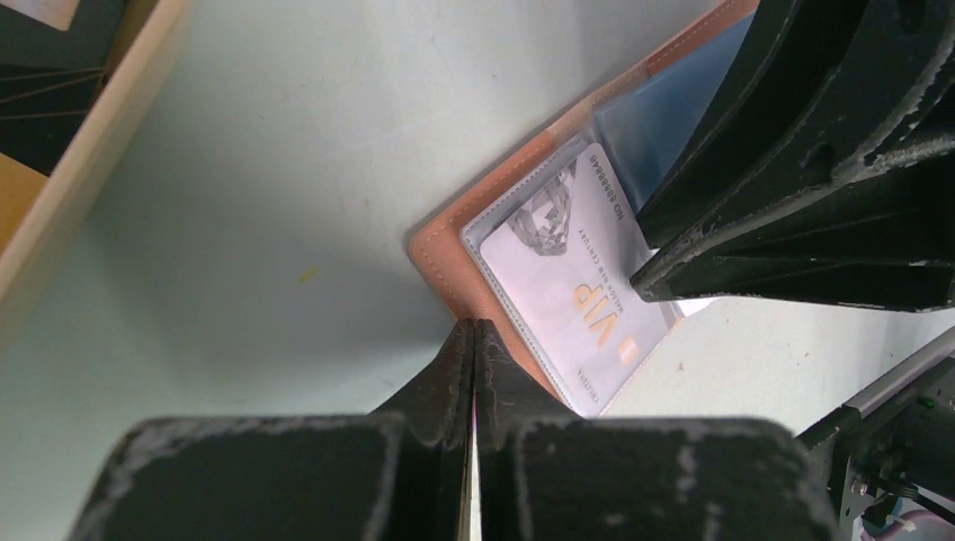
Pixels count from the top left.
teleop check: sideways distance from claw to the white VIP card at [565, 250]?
Right: 1.2 inches
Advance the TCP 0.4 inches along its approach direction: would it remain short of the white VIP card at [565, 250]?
Yes
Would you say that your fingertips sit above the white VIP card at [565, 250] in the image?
No
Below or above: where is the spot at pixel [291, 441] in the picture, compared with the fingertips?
Below
